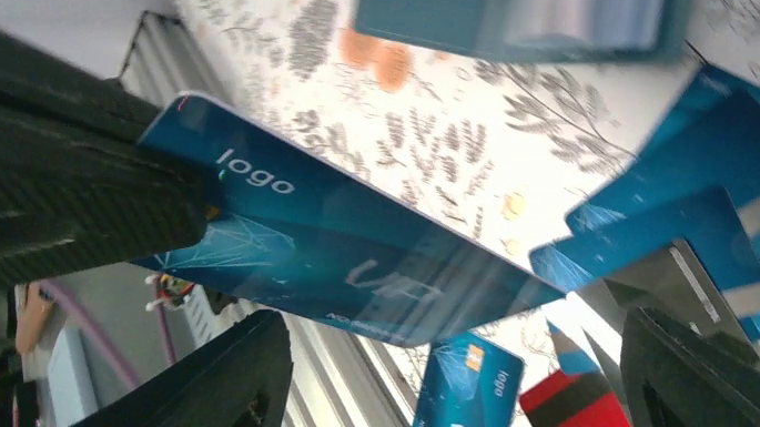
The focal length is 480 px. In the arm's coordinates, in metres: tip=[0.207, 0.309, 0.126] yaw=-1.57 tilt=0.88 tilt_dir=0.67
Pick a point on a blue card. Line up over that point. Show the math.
Blue card: at (312, 226)
Spot straight below the gripper: (642, 300)
Offset right in the image ≈ -0.010 m
Offset up in the image ≈ 0.020 m
Image right, in the arm's axes = (cos(yaw), sin(yaw)) = (cos(-1.57), sin(-1.57)) = (0.001, -1.000)
Image up, in the arm's axes = (-sin(yaw), cos(yaw)) = (1.000, 0.001)
Move = offset right · image right + offset up · image up = -0.010 · (0.001, -1.000) + 0.020 · (1.000, 0.001) = (0.020, 0.010) m
New position = tip + move = (0.207, 0.309) + (0.020, 0.010) = (0.227, 0.319) m
Distance to move = √(0.020² + 0.010²) = 0.022 m
Already lined up (within 0.02 m)? 0.022 ≥ 0.02, so no
